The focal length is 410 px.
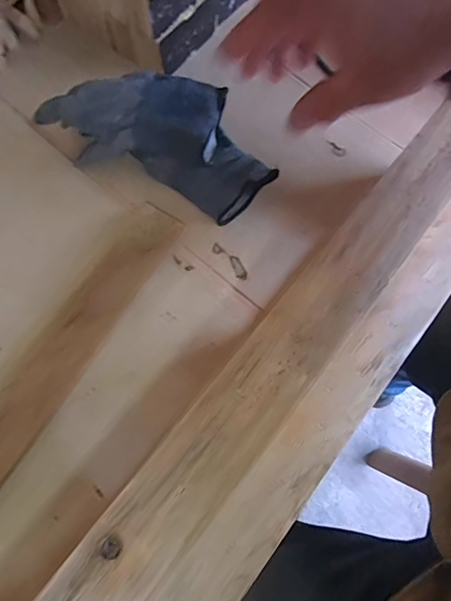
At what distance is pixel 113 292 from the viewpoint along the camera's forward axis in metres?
0.44

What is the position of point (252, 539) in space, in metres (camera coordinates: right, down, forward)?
(0.023, 0.209, 0.357)

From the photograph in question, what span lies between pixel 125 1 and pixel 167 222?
0.25 metres

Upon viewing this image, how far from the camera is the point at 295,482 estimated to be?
0.37 m

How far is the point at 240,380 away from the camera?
0.31 meters

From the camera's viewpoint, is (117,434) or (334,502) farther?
(334,502)

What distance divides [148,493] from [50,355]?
0.20 meters

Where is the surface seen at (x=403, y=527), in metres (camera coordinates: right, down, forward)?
(0.392, 0.500, 0.896)

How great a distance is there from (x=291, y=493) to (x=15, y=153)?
491 mm

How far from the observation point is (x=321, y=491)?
92.9 centimetres

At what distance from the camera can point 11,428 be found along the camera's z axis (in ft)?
1.28

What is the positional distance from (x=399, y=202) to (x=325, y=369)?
0.560 ft

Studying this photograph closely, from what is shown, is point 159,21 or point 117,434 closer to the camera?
point 117,434

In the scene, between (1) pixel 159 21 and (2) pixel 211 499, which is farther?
(1) pixel 159 21

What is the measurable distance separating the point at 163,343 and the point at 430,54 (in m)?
0.33

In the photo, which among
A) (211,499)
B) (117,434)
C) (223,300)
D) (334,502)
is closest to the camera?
(211,499)

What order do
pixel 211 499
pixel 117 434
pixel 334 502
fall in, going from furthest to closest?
pixel 334 502 → pixel 117 434 → pixel 211 499

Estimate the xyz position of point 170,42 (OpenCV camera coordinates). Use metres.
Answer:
(-0.069, -0.322, 0.509)

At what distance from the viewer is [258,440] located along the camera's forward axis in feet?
0.95

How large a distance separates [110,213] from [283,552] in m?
0.42

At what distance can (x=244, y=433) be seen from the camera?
29.1 cm

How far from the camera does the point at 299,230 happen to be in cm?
48.6

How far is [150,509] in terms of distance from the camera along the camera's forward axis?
272 millimetres
